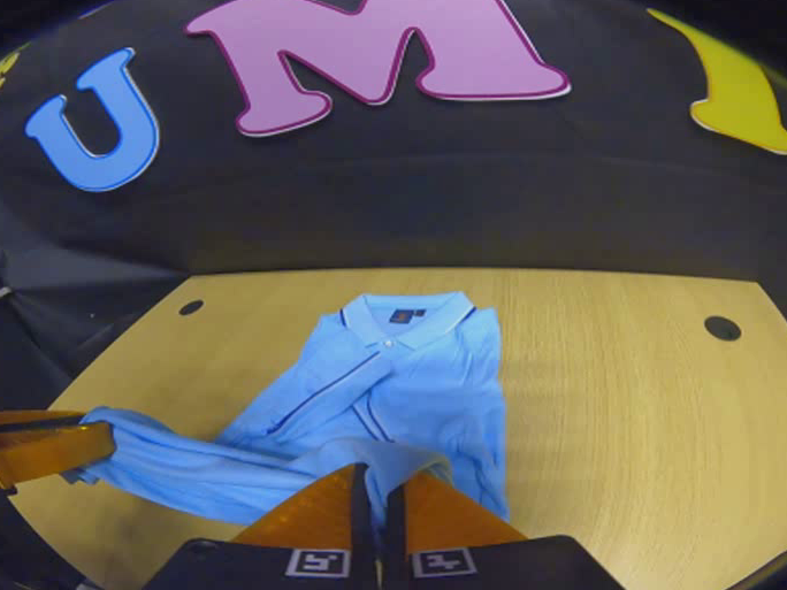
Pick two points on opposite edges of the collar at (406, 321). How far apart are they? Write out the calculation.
Real span ≈ 15.4 cm
Edges: (345, 323), (462, 320)
Span in pixels = √((462 - 345)² + (323 - 320)²) = 117 px
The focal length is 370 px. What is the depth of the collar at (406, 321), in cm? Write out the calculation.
Depth = focal length × real span / span in pixels = 370 × 15.4 / 117 = 48.7 cm
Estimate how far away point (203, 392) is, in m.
0.468
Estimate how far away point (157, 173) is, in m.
0.480
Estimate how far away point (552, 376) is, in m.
0.363
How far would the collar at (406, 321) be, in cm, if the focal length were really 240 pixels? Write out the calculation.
Depth = focal length × real span / span in pixels = 240 × 15.4 / 117 = 31.6 cm
